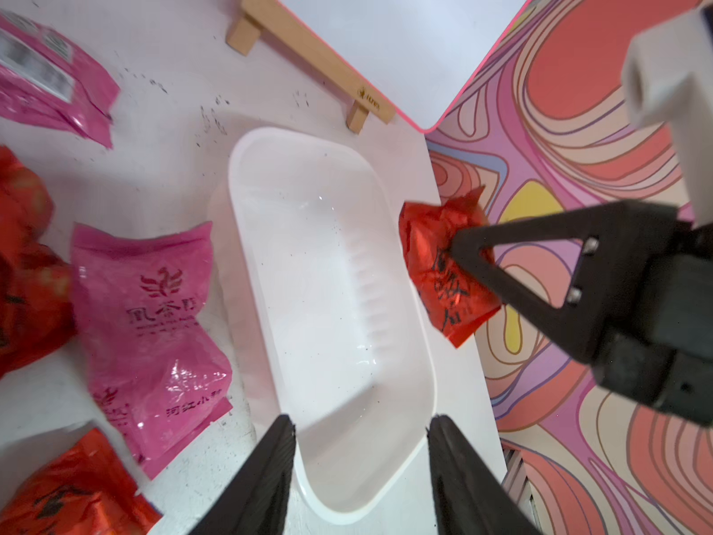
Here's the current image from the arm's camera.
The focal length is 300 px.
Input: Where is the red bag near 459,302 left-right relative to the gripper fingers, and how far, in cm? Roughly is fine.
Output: right 6 centimetres
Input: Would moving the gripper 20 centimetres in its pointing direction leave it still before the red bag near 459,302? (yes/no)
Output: no
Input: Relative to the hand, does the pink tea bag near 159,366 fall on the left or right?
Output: left
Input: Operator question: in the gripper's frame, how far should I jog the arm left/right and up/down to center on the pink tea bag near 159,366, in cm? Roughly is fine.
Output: left 10 centimetres, down 2 centimetres
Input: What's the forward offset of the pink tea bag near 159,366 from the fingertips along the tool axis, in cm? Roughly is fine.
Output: 5 centimetres
